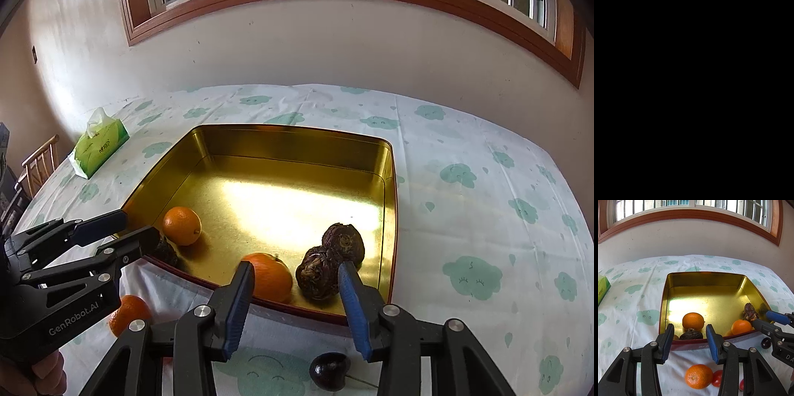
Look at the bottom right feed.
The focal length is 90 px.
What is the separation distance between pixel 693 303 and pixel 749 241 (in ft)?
2.178

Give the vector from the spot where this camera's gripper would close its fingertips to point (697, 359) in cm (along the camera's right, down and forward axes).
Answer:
(1.3, 6.7, 0.7)

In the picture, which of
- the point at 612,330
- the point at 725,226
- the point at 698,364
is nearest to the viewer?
the point at 698,364

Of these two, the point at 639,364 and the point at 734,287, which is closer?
the point at 639,364

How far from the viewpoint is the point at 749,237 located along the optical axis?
48.9 centimetres

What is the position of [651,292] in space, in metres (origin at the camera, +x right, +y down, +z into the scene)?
(-0.130, -0.017, 0.246)

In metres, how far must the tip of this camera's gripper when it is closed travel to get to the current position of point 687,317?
0.034

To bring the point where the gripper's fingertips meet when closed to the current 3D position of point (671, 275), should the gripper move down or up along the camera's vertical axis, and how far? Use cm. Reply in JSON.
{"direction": "up", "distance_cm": 9.9}

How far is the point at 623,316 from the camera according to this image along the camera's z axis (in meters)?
0.177

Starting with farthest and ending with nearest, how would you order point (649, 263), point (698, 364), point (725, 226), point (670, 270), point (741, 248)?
point (741, 248)
point (725, 226)
point (649, 263)
point (670, 270)
point (698, 364)

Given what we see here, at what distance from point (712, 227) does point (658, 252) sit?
1.286ft

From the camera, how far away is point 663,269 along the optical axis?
343 mm

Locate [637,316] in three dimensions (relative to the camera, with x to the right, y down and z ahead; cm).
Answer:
(-13.7, 4.3, 18.3)

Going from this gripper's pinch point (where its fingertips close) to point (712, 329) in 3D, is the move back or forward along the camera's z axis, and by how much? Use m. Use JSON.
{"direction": "back", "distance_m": 0.023}

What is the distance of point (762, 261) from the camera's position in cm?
62.3

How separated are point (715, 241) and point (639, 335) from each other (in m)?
0.633

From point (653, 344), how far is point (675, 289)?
203 mm

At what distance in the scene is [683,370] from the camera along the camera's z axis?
0.120 m

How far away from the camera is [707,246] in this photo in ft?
1.790

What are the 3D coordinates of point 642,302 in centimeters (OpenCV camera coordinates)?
(-14.1, 0.9, 21.8)

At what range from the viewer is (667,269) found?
34.3 centimetres

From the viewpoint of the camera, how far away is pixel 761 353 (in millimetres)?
139

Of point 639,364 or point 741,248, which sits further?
point 741,248

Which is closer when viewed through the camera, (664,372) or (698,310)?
(664,372)

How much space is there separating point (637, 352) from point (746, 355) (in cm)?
9.9

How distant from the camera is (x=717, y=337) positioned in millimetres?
89

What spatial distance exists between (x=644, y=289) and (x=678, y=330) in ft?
0.554
